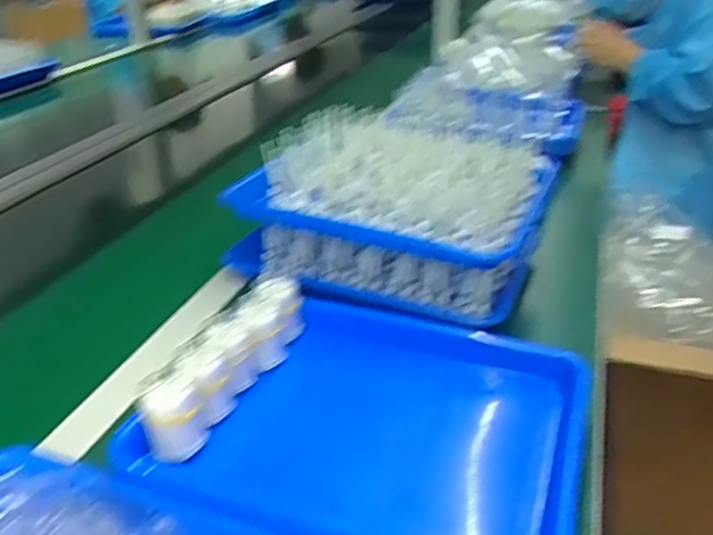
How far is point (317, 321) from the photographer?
62.9 centimetres

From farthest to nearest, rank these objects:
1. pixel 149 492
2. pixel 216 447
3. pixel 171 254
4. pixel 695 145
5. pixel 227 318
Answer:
pixel 695 145, pixel 171 254, pixel 227 318, pixel 216 447, pixel 149 492

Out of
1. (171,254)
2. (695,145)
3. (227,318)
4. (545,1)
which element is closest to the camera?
(227,318)

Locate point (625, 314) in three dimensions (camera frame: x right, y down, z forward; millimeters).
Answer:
(441, 77, 1067)

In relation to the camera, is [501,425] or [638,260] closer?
[501,425]

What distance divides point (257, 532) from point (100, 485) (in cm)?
11.8

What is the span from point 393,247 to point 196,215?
17.83 inches

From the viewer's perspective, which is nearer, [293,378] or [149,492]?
[149,492]

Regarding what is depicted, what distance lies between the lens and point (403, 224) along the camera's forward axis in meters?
0.69

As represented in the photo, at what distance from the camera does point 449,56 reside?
147.8 cm

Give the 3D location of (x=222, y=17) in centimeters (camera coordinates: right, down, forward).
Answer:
(-49.0, -91.6, 238.5)

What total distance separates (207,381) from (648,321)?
795 mm

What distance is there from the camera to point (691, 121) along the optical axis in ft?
4.13

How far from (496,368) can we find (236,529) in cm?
26.8

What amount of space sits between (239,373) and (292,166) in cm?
28.6

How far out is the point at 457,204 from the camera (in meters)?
0.72

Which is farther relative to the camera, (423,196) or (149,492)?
(423,196)

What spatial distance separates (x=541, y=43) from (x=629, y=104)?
0.812 feet

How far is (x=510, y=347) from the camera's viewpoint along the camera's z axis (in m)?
0.59

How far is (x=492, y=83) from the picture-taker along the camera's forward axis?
4.222 ft

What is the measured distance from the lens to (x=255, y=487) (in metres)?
0.47

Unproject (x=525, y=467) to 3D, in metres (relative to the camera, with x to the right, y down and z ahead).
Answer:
(0.132, 0.156, 0.508)

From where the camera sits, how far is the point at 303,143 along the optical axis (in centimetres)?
76.5
